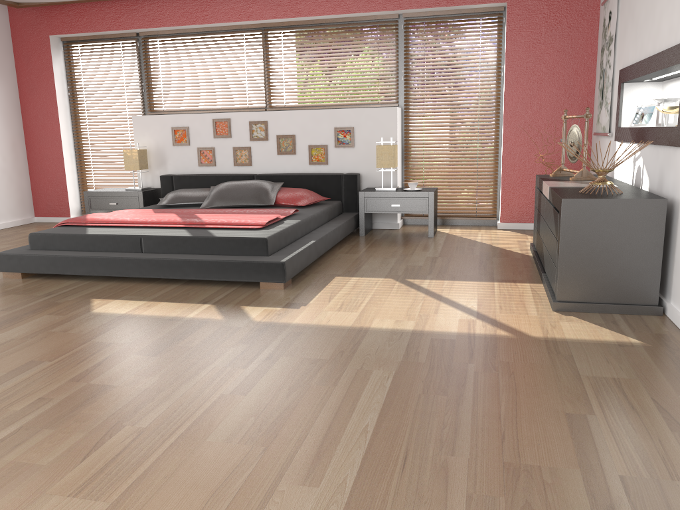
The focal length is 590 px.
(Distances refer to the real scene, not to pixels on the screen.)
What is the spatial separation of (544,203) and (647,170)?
0.65m

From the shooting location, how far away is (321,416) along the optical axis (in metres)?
2.06

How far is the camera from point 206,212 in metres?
4.96

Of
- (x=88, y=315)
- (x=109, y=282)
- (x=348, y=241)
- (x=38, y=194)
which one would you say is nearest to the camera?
(x=88, y=315)

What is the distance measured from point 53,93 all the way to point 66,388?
17.7 feet

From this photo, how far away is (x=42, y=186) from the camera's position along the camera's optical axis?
6970 mm

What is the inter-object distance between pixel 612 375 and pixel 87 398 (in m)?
2.05

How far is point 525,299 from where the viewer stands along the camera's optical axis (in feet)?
11.2

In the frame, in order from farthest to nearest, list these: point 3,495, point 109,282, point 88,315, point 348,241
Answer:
point 348,241, point 109,282, point 88,315, point 3,495

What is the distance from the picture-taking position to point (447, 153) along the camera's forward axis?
5.97 meters

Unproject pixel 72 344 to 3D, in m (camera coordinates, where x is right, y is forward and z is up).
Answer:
(-1.29, 2.83, -0.43)

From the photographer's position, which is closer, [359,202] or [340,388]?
[340,388]

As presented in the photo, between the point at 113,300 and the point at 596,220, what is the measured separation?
9.18ft

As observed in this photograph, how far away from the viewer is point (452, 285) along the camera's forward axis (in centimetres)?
374

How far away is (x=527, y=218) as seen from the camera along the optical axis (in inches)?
226

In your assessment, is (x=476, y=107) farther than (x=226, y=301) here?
Yes

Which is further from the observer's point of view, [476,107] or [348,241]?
[476,107]

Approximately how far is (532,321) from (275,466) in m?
1.75

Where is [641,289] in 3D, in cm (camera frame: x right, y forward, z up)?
(157, 307, -18)

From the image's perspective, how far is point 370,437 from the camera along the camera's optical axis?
191cm

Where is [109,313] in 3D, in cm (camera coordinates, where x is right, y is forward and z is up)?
(-130, 332, -33)

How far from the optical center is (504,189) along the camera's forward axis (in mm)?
5731

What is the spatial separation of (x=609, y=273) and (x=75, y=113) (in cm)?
613
